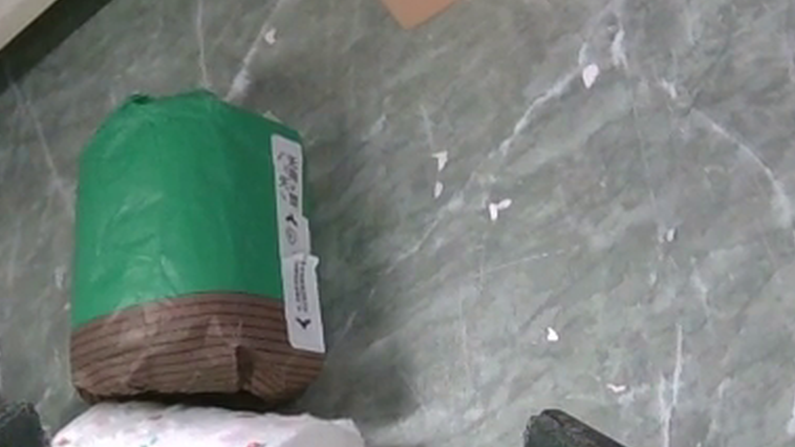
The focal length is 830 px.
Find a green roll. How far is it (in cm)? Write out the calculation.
Position in the image: (194, 288)
Opposite edges: (198, 93), (198, 395)
Size in the image = 395 − 93 = 302 px
Real size ≈ 13.7 cm
Depth = focal length × real size ÷ size in the image = 830 × 13.7 ÷ 302 = 37.7 cm
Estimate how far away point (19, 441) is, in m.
0.138
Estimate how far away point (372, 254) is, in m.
0.416
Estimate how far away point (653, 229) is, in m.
0.347
